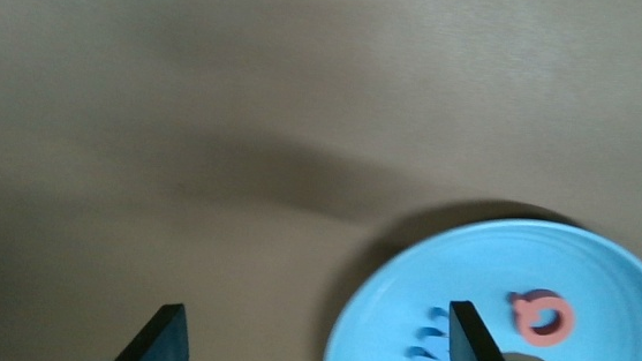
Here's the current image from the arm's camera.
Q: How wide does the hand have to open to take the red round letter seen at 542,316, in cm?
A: About 3.3 centimeters across.
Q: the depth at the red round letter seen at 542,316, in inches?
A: Roughly 10.1 inches from the viewpoint.
